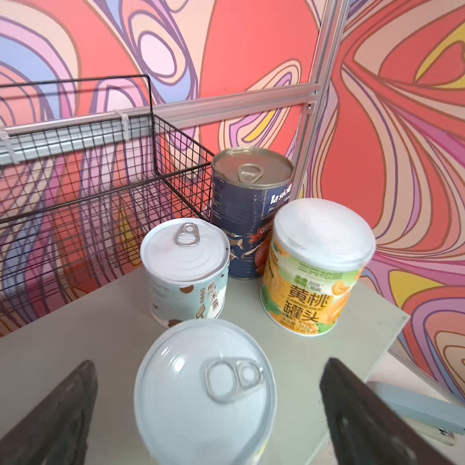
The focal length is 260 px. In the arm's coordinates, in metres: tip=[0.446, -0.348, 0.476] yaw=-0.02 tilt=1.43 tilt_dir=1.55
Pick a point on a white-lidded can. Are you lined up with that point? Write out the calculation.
White-lidded can: at (203, 402)
Going straight down, the gripper lands at: (202, 438)
Offset right in the picture ≈ 0.001 m
Offset up in the picture ≈ 0.014 m
Picture right, in the arm's axes = (cos(yaw), sin(yaw)) = (cos(-0.02), sin(-0.02)) = (1.000, -0.020)
Picture up, in the arm's axes = (-sin(yaw), cos(yaw)) = (0.020, 1.000)
Move = offset right × picture right + offset up × picture up = 0.001 × (1.000, -0.020) + 0.014 × (0.020, 1.000) = (0.001, 0.014) m
Target = tip + move = (0.446, -0.348) + (0.001, 0.014) = (0.447, -0.334) m
Length of the move = √(0.001² + 0.014²) = 0.014 m
Lined up (within 0.02 m)? 0.014 < 0.02, so yes
